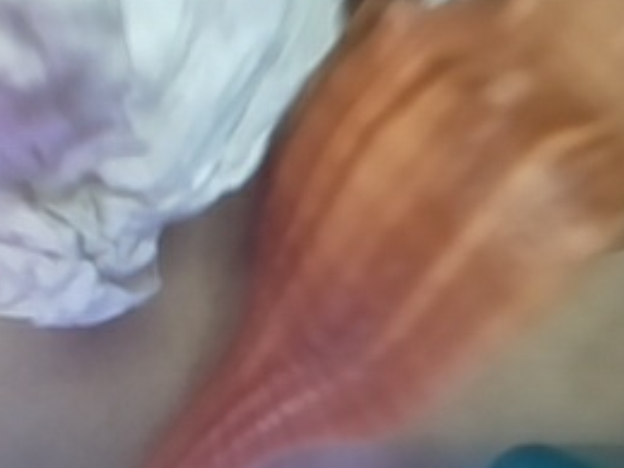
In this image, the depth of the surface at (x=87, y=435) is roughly 81 mm.
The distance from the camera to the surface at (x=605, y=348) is 97 mm.
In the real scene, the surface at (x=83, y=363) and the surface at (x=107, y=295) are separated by 19 mm, point to point.
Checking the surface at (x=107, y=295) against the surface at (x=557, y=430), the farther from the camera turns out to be the surface at (x=557, y=430).
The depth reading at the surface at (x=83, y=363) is 81 mm.
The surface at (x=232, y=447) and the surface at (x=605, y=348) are 46 mm apart.
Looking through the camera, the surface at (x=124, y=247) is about 64 mm away.
